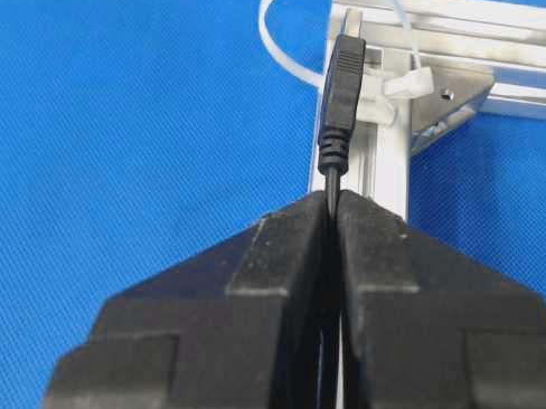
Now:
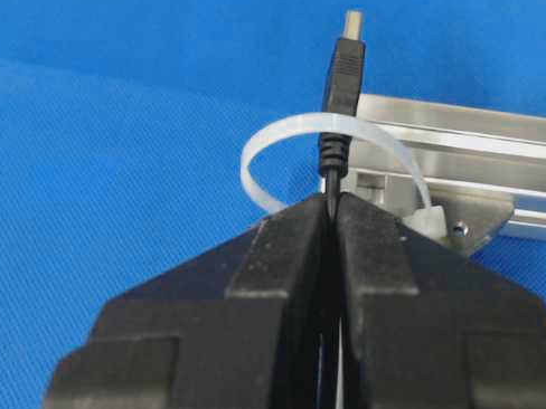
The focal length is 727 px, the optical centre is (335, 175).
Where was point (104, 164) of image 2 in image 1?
[137, 46]
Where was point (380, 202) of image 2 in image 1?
[379, 69]
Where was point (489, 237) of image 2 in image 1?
[472, 109]
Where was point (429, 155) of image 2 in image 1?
[423, 33]
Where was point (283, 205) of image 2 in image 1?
[295, 60]
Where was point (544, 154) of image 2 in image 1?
[524, 36]
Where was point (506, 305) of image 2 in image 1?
on the gripper
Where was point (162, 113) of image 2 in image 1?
[188, 6]
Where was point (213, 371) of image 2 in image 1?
on the gripper
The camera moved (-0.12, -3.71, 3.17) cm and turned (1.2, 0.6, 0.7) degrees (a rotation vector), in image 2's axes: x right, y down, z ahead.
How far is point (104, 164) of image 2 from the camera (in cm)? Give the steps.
Match in image 1: (137, 46)
Lens distortion: small
Without the rotation = (137, 46) rotated by (-1.2, -0.6, -0.7) degrees = (128, 64)
Parallax in y = 64 - 164 = -100 px
Pixels from centre = 64 - 175 = -111 px
Depth = (focal length · move down - pixels from centre · move ahead) / parallax = (727 · (-3.71) - (-111) · 3.17) / (-100) = (-2697.17 - (-351.87)) / (-100) = -2345.3 / (-100) = 23.5 cm
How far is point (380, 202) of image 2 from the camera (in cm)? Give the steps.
Match in image 1: (379, 69)
Lens distortion: small
Without the rotation = (379, 69) rotated by (-1.2, -0.6, -0.7) degrees = (370, 84)
Parallax in y = 84 - 202 = -118 px
Pixels from centre = 84 - 175 = -91 px
Depth = (focal length · move down - pixels from centre · move ahead) / parallax = (727 · (-3.71) - (-91) · 3.17) / (-118) = (-2697.17 - (-288.47)) / (-118) = -2408.7 / (-118) = 20.4 cm
